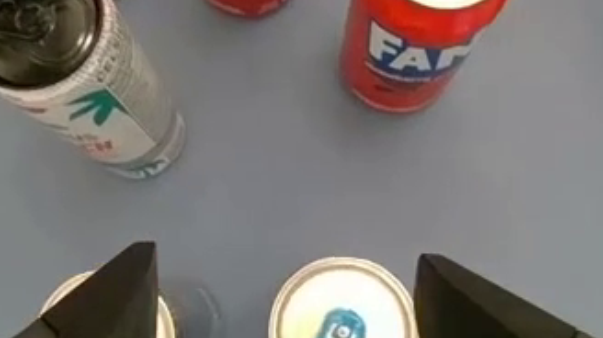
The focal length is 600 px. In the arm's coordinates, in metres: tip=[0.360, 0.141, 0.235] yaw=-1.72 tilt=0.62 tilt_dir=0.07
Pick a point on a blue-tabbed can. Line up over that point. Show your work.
Blue-tabbed can: at (341, 329)
Where the gripper would land: (310, 303)
Gap right in the image ≈ 0.010 m
Gap up in the image ≈ -0.009 m
Image right, in the arm's axes = (cos(yaw), sin(yaw)) = (cos(-1.72), sin(-1.72)) = (-0.149, -0.989)
Image up, in the arm's axes = (-sin(yaw), cos(yaw)) = (0.989, -0.149)
Move = gap right × image right + gap up × image up = 0.010 × (-0.149, -0.989) + (-0.009) × (0.989, -0.149) = (-0.010, -0.009) m
New position = tip + move = (0.360, 0.141) + (-0.010, -0.009) = (0.350, 0.132) m
Distance to move = √((-0.010)² + (-0.009)²) = 0.013 m
Lined up to begin with (within 0.02 m)? 0.013 < 0.02, so yes
